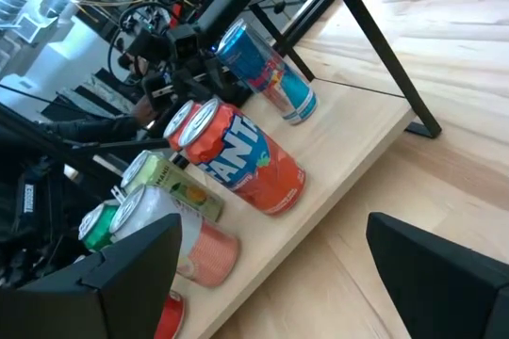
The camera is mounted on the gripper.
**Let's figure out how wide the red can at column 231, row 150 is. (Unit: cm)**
6

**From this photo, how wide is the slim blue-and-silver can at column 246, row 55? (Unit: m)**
0.05

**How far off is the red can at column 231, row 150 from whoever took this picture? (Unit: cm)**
26

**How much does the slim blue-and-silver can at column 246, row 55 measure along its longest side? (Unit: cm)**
14

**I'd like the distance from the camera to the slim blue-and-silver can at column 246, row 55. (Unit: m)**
0.34

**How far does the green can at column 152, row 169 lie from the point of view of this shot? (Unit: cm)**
36

